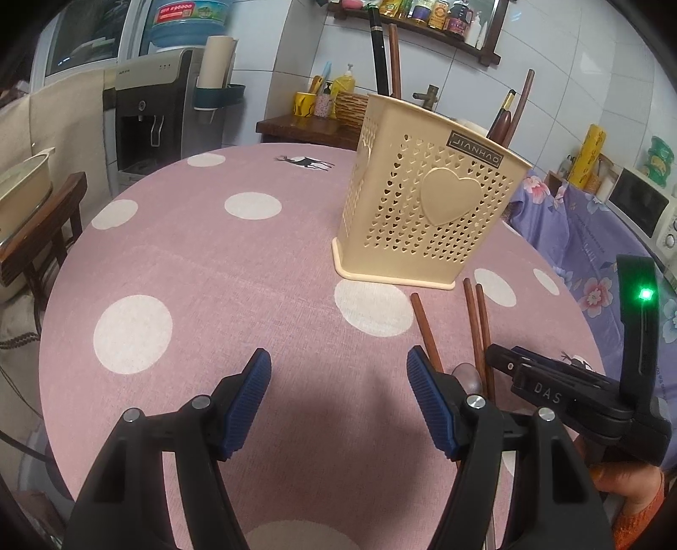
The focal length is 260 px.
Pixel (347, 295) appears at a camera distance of 22 cm.
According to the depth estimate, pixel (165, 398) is 12 cm from the camera.
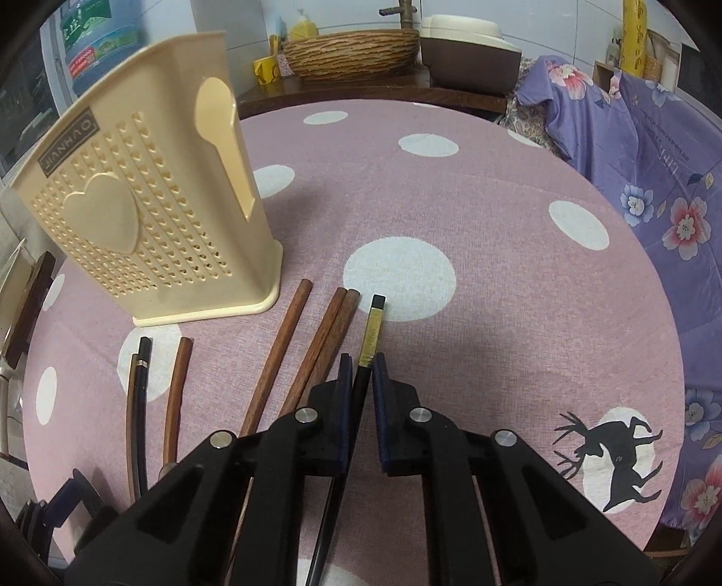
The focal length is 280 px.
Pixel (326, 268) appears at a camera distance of 18 cm.
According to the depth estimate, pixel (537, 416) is 11 cm from the camera.
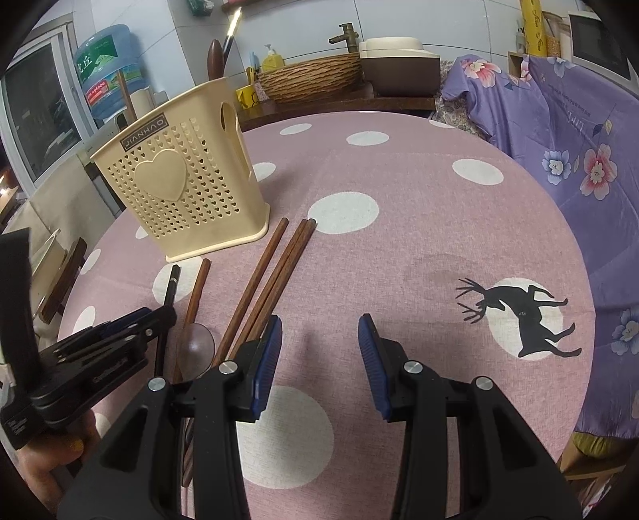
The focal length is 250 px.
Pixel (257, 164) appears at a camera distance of 38 cm.
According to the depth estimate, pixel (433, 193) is 23 cm from the camera.
